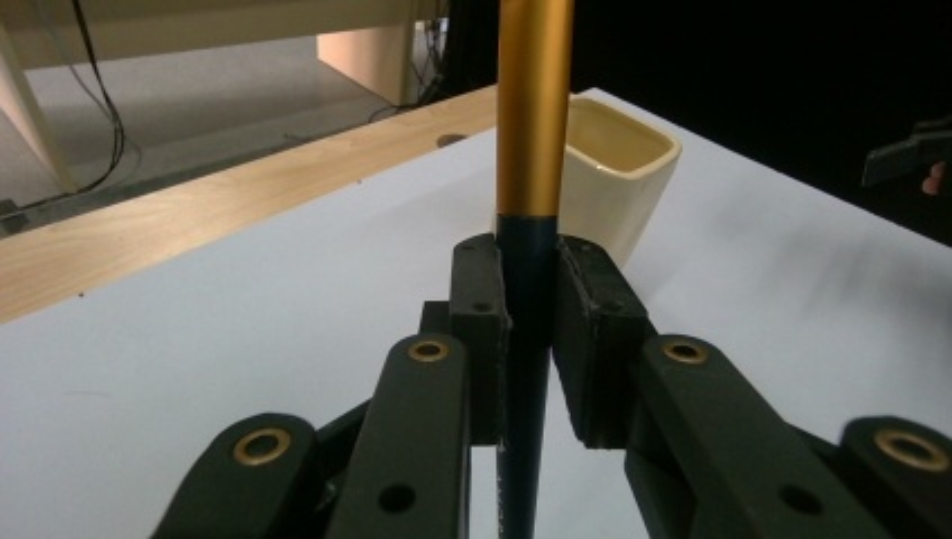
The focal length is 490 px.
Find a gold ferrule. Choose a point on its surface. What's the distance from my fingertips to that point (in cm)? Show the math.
Where the fingertips would meet: pixel (520, 297), depth ≈ 11.2 cm
Gold ferrule: pixel (551, 32), depth ≈ 8.6 cm
Ahead = object depth - fingertip depth = 8.6 - 11.2 = -2.6 cm
Right of the fingertips ≈ 0.3 cm
Down from the fingertips ≈ -4.9 cm
Total distance = √(ahead² + right² + down²) = √((-2.6)² + 0.3² + (-4.9)²) = 5.6 cm
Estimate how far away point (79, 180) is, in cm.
133.7
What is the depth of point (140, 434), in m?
0.222
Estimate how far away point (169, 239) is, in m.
0.345
